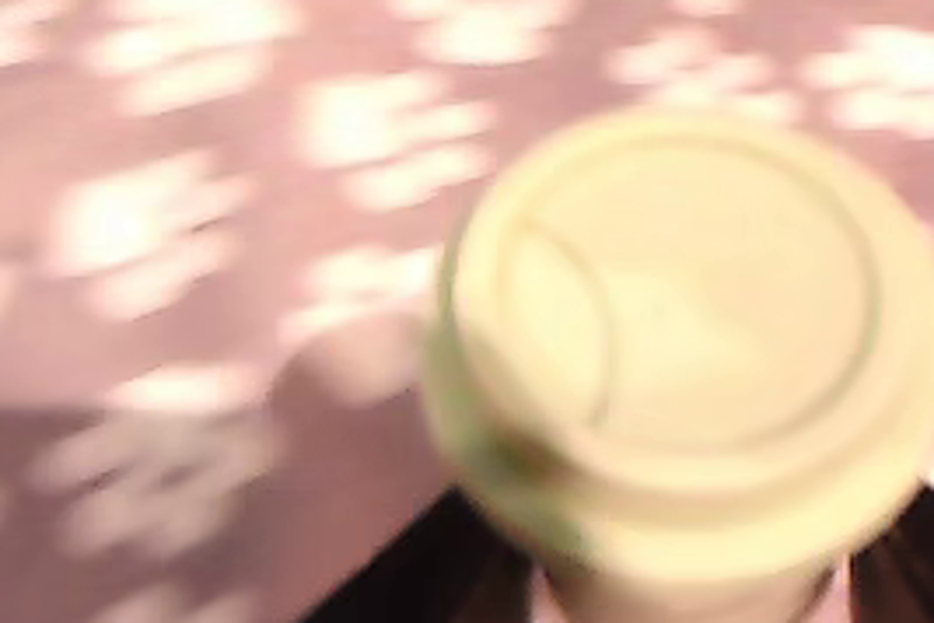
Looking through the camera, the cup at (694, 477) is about 9.1 cm away.
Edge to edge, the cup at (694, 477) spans 3.3 cm.
